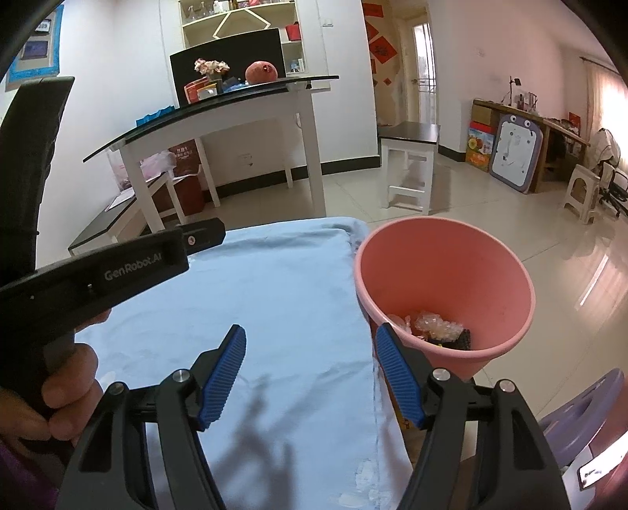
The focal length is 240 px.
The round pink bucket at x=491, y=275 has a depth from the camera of 27 centimetres.
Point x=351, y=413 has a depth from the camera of 16 centimetres.
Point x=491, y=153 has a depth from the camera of 167 centimetres.
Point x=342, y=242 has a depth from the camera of 34 centimetres.
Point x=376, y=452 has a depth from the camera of 13 centimetres.
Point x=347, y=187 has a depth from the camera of 168 centimetres.
